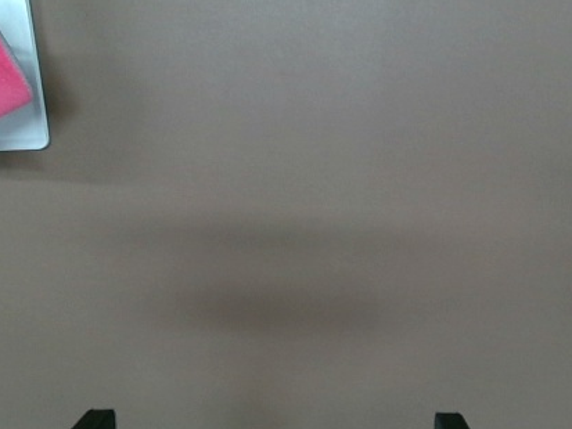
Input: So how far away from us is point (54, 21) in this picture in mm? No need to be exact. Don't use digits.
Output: Five hundred seventy-five millimetres
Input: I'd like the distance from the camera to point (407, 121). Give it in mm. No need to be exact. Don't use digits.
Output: Five hundred ninety-one millimetres
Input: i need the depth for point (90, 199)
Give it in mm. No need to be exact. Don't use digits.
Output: Six hundred twenty millimetres
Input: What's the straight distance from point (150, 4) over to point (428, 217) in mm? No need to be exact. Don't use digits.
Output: Three hundred eighty-four millimetres
